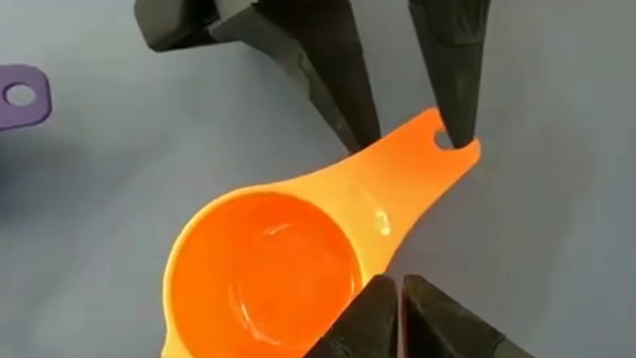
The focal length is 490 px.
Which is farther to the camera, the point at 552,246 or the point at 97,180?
the point at 97,180

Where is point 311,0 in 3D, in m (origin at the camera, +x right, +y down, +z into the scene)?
(-0.002, -0.069, 0.194)

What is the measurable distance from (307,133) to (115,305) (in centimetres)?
12.2

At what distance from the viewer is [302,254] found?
21.7 cm

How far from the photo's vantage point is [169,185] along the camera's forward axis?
0.795ft

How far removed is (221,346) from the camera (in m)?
0.19

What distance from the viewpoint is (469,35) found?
0.15 meters

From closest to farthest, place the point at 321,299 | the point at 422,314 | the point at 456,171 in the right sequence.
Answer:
the point at 422,314 < the point at 456,171 < the point at 321,299

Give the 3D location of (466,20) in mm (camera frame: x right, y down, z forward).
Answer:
(46, -49, 153)

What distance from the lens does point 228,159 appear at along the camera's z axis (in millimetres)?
240

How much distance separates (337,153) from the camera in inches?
9.12

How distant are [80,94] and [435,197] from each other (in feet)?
0.62

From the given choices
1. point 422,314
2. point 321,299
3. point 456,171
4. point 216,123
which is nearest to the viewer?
point 422,314

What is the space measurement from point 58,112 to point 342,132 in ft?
0.52

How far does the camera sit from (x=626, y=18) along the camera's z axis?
222 mm

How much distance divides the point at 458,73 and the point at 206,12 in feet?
0.32

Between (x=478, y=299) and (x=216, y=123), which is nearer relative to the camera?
(x=478, y=299)

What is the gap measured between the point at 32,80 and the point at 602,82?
0.830ft

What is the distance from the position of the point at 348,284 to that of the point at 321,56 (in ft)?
0.31

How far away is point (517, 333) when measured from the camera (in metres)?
0.20

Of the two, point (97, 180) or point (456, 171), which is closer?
point (456, 171)

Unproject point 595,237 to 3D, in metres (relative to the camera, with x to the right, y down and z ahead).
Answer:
(0.123, 0.026, 0.206)

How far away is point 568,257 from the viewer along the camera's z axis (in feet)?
0.68
